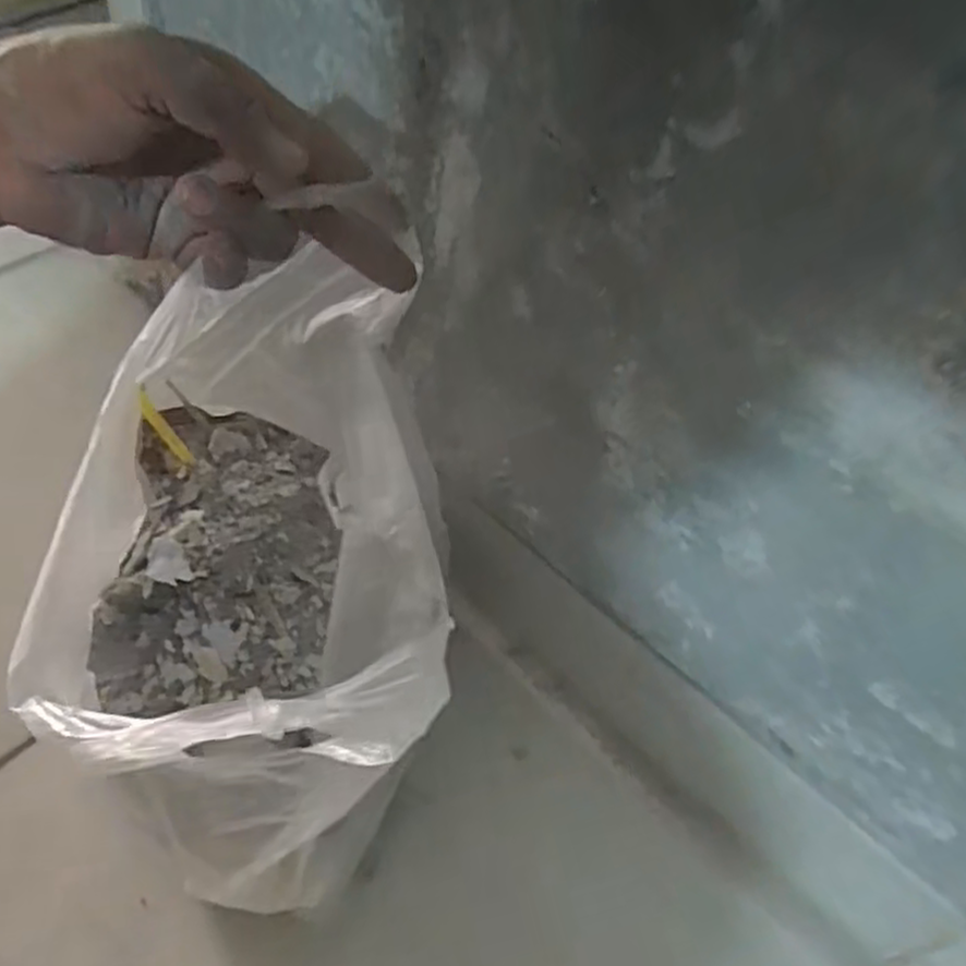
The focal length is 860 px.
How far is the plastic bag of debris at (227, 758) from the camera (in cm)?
38.1
